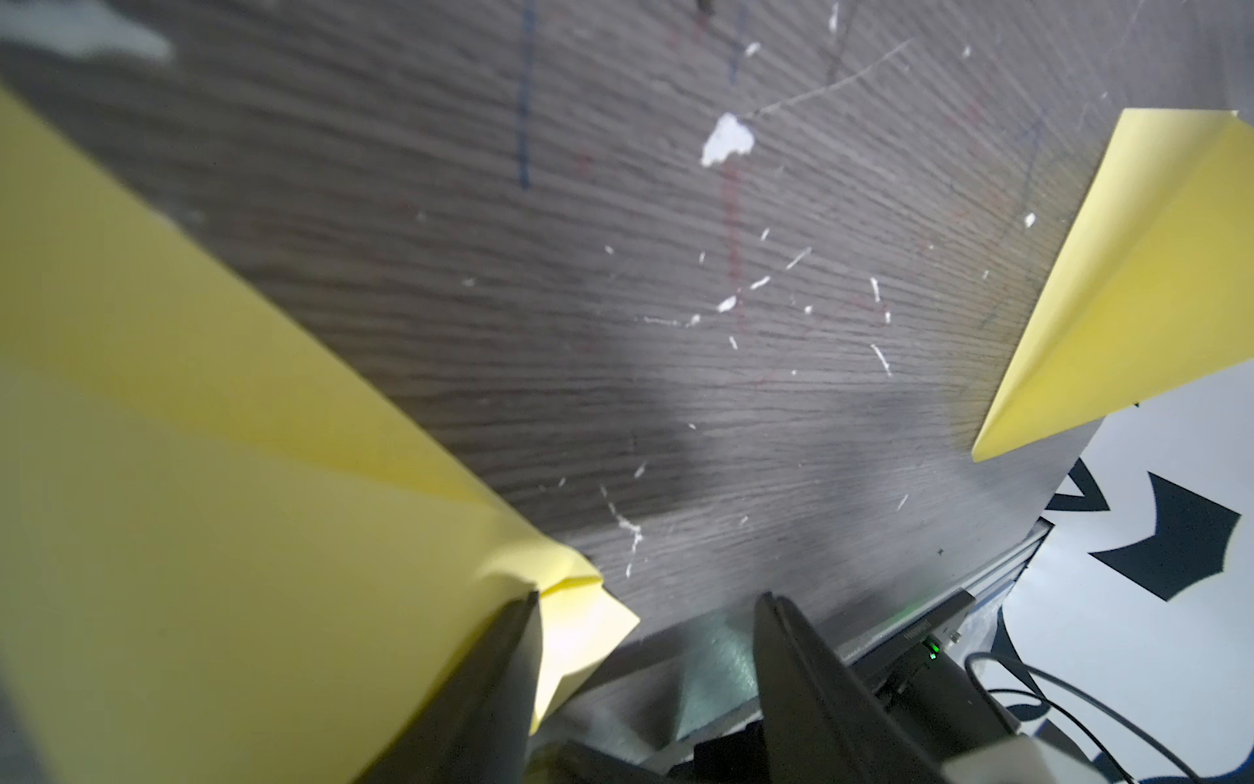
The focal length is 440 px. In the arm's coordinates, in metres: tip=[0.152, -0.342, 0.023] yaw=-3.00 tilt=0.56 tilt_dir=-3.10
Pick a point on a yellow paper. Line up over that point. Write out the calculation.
Yellow paper: pixel (1081, 360)
Going straight down, the gripper lands at: (607, 585)
Gap right in the image ≈ 0.230 m
Gap up in the image ≈ 0.000 m
Image right, in the arm's axes = (cos(yaw), sin(yaw)) = (cos(-3.00), sin(-3.00)) = (-0.990, -0.141)
Image up, in the arm's axes = (-sin(yaw), cos(yaw)) = (0.141, -0.990)
Move = gap right * image right + gap up * image up = 0.230 * (-0.990, -0.141) + 0.000 * (0.141, -0.990) = (-0.228, -0.032) m
New position = tip + move = (0.152, -0.342) + (-0.228, -0.032) = (-0.076, -0.374) m
Distance to move = sqrt((-0.228)^2 + (-0.032)^2) = 0.230 m
Lined up to begin with (within 0.02 m)? 0.230 >= 0.02, so no
